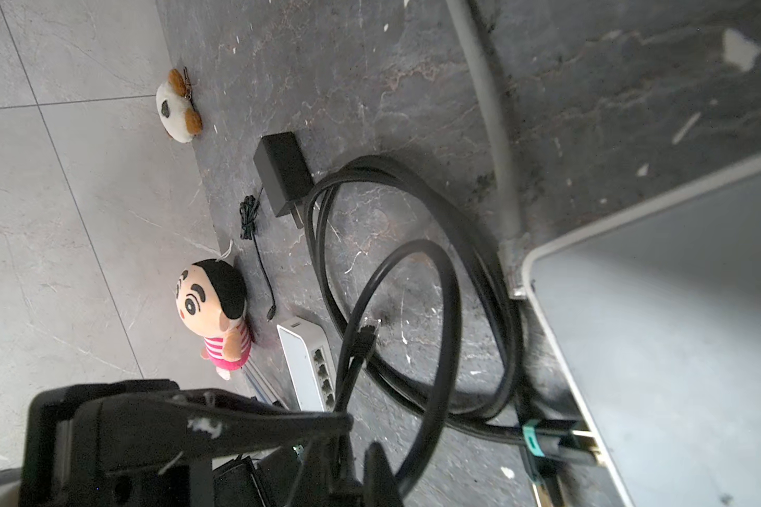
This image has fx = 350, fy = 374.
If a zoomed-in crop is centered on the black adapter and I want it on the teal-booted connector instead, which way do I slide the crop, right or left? Right
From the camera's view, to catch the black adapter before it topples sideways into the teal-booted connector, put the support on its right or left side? Right
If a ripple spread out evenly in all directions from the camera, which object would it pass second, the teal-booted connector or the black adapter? The black adapter
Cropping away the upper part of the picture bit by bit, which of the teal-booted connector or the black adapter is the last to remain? The teal-booted connector
